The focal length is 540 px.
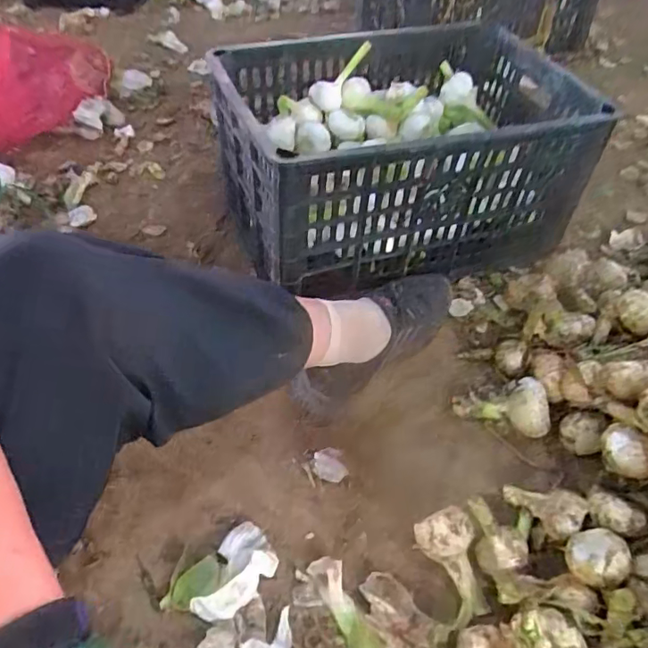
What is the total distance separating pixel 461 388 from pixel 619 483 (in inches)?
7.74

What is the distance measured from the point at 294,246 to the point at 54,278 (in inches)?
13.65

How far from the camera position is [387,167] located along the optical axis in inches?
22.81

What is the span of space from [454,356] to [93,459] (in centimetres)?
46.3

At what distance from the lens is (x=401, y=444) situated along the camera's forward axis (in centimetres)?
62.8

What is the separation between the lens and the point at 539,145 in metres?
0.641

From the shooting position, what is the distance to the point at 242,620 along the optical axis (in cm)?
50.6

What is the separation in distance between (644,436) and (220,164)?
2.299 feet

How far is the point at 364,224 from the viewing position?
2.112ft

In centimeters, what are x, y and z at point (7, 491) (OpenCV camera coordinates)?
(-15.7, 8.3, 27.0)

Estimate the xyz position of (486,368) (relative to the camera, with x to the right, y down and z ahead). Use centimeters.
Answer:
(20.6, 5.6, 69.2)

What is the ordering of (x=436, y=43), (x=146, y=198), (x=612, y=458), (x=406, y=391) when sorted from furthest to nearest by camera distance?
(x=146, y=198) > (x=436, y=43) > (x=406, y=391) > (x=612, y=458)

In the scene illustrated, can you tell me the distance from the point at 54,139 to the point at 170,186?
322mm

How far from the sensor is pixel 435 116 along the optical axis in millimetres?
790

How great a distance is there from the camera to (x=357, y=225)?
640 mm

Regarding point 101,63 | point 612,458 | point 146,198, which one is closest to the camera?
point 612,458

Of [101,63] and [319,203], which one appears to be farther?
[101,63]

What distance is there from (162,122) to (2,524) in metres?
0.955

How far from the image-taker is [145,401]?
35.6 centimetres

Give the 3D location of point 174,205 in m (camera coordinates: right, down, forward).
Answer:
(-0.238, -0.188, 0.867)

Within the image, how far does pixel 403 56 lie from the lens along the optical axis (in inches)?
30.59

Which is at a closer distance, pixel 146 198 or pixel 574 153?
pixel 574 153

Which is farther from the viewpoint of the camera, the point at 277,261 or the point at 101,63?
the point at 101,63
